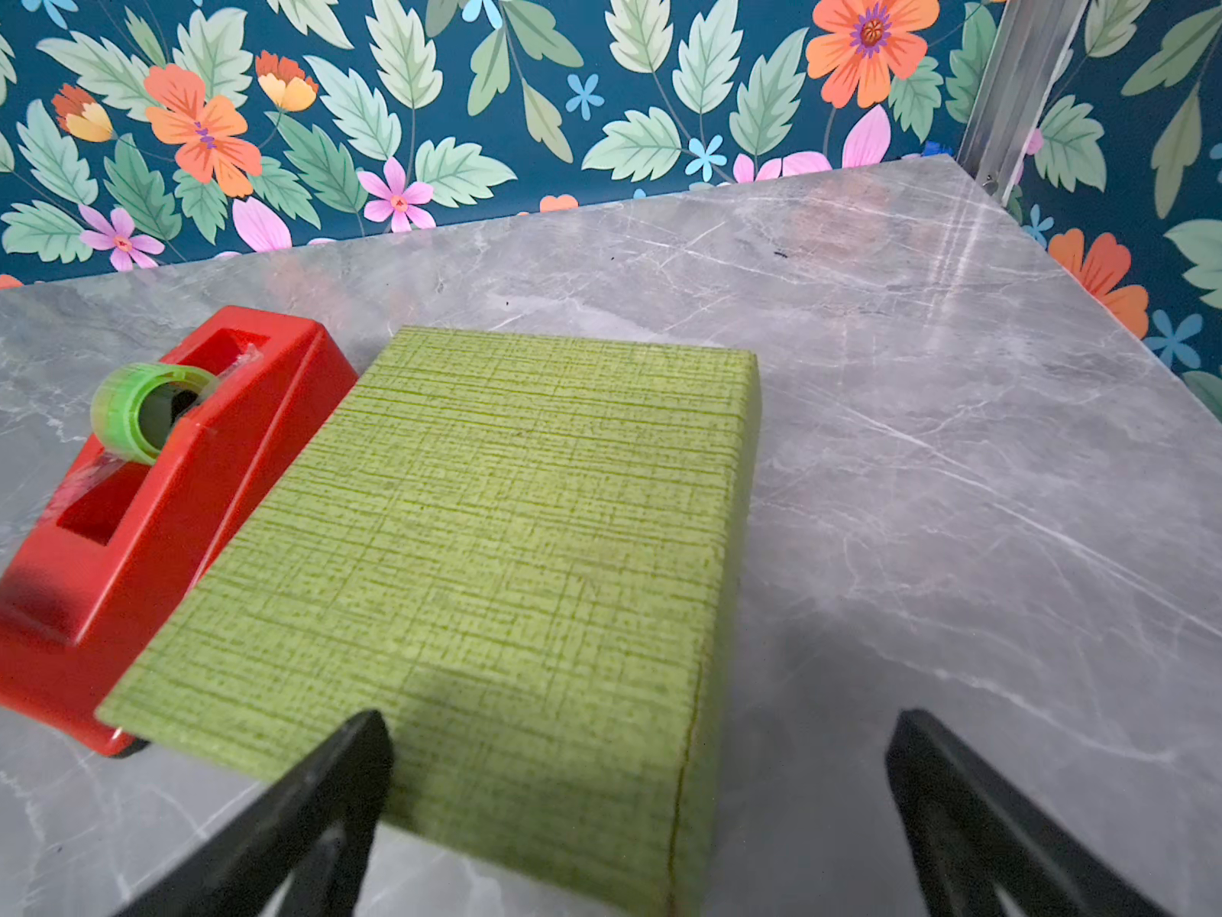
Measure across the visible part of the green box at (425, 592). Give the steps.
Real span ≈ 13.6 cm
Edge pixels: (399, 825), (456, 331)
Span in pixels = √((456 - 399)² + (825 - 331)²) = 497 px
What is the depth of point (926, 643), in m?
0.174
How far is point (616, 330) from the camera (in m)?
0.299
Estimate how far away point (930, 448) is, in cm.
22.3
